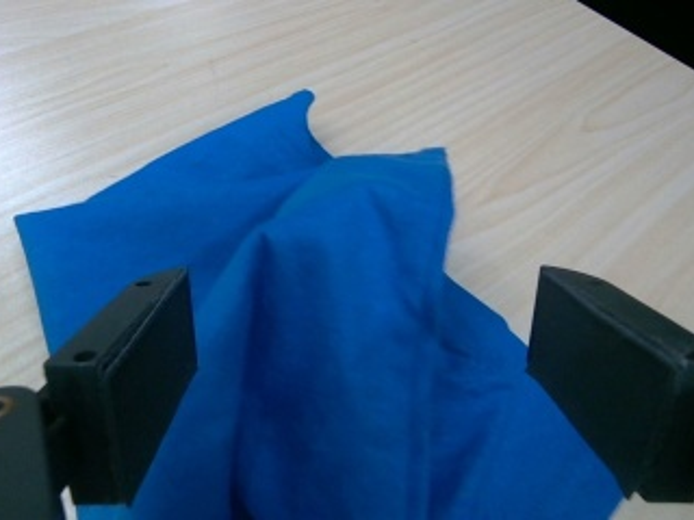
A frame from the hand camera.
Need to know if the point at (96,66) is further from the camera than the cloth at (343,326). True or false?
True.
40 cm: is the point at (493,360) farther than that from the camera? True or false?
False.
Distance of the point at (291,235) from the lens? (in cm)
12.0 cm.
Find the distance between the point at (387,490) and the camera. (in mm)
111 mm.
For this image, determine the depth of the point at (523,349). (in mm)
194 mm.
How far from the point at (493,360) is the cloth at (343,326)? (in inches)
3.2 in.
